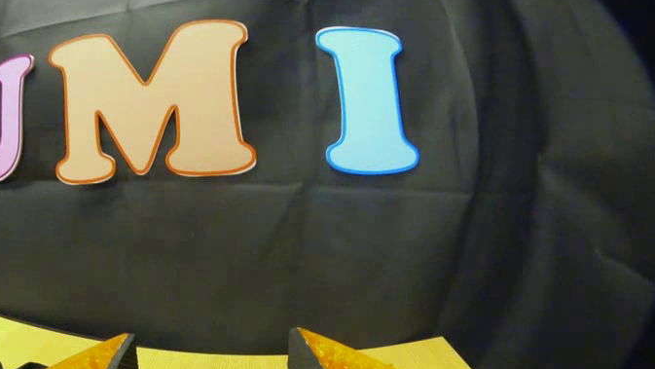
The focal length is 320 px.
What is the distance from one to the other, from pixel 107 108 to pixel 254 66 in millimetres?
259

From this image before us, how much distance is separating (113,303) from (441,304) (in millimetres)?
643

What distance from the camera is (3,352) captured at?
0.26 meters

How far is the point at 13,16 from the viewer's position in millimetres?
357

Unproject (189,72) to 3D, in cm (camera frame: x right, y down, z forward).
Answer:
(-20.5, -21.6, 46.5)

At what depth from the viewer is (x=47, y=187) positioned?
0.41m

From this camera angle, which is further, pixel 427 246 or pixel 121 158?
pixel 427 246

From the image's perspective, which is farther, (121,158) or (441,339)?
(441,339)

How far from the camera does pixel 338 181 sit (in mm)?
532

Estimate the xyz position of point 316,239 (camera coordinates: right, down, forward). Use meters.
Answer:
(-0.016, 0.102, 0.526)

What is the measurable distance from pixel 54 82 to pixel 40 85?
0.03m

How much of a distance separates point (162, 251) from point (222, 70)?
0.36 meters

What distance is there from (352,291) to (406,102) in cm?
38.5

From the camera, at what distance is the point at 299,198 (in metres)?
0.52

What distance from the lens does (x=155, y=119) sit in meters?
0.46

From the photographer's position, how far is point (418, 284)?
0.57m

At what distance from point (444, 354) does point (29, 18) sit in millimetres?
1143

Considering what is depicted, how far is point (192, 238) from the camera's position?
0.48 metres

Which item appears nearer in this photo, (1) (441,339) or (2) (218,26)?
(2) (218,26)

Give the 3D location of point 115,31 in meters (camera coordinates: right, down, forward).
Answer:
(-0.337, -0.338, 0.430)

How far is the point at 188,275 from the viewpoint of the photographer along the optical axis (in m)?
0.48
